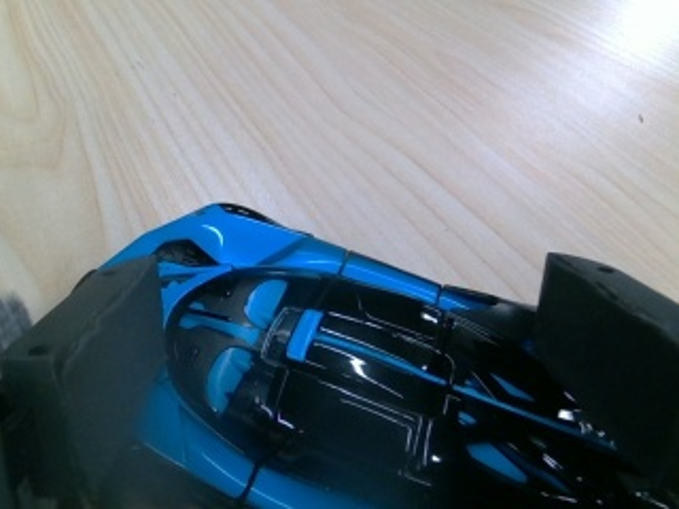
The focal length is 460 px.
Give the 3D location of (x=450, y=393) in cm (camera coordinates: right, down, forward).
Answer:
(2.0, 2.5, 8.5)

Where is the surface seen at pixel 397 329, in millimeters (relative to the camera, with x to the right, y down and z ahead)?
(12, 15, 95)

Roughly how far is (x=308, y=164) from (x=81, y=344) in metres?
0.120

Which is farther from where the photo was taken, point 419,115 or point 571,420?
point 419,115

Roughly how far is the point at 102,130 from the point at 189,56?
2.29 inches

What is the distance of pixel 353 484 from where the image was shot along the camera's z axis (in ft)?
0.265

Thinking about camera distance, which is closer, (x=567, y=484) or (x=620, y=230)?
(x=567, y=484)

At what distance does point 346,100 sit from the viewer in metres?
0.192

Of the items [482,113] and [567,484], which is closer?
[567,484]

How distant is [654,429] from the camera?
6.5cm

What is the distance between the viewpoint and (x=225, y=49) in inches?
8.20

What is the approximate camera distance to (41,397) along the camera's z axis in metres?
0.056

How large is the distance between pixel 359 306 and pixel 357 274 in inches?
0.39

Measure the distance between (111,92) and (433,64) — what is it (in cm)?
14.1

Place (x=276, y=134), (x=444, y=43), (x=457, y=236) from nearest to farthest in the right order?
(x=457, y=236) < (x=276, y=134) < (x=444, y=43)

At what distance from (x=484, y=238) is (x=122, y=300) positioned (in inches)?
4.60

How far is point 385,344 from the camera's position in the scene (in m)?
0.092

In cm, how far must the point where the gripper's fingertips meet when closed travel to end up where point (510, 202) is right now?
8.0

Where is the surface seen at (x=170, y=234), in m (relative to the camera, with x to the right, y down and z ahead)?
(-0.041, -0.005, 0.110)

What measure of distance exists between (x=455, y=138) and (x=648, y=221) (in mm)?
71

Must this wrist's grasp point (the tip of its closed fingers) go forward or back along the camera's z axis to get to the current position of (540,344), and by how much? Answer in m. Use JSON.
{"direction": "back", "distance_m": 0.026}

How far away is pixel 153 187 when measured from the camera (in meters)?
0.157

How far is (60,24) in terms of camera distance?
21.4cm

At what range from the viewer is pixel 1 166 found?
158 millimetres

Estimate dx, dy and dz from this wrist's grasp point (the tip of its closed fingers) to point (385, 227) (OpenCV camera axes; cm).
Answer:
(1.3, -1.5, 4.1)

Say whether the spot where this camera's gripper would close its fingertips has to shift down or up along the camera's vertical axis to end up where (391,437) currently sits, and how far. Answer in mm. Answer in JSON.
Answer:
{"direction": "down", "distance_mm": 26}

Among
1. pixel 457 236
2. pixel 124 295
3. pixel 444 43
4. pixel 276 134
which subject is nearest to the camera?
pixel 124 295
